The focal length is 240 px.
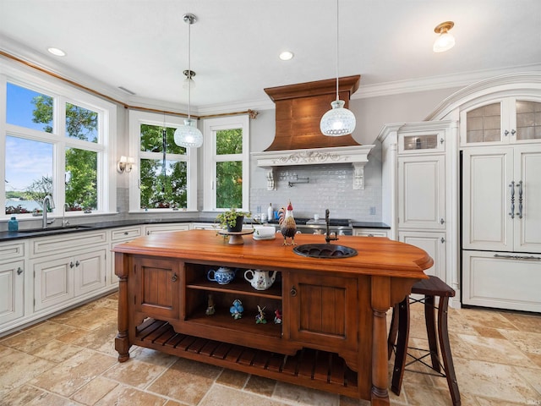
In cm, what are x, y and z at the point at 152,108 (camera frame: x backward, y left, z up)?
(-429, 208, 167)

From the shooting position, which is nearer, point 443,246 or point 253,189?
point 443,246

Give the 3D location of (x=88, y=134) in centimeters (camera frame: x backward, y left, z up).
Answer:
(-366, 275, 103)

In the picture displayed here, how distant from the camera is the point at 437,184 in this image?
292 cm

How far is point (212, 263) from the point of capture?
1.65 metres

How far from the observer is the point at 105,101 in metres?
3.78

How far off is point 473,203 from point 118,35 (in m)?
4.36

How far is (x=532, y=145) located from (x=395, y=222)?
5.17 feet

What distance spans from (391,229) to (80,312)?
380 centimetres

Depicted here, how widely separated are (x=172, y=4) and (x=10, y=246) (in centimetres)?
265

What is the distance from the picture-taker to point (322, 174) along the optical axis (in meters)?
3.96

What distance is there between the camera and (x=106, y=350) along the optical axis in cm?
202

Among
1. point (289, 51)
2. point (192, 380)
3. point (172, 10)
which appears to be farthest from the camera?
point (289, 51)

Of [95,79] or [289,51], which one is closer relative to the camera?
[289,51]

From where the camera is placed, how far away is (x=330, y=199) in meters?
3.92

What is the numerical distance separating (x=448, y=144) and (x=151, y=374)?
12.2 feet

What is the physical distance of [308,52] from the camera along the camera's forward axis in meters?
2.86

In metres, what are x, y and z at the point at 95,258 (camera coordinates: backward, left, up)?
(-3.02, 2.19, -0.69)

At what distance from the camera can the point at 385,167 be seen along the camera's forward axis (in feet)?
11.5

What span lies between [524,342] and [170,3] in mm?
4355

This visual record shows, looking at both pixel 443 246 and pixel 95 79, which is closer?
pixel 443 246

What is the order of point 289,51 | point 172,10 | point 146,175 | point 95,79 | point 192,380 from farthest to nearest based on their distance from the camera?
point 146,175 → point 95,79 → point 289,51 → point 172,10 → point 192,380

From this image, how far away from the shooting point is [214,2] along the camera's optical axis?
2158 millimetres
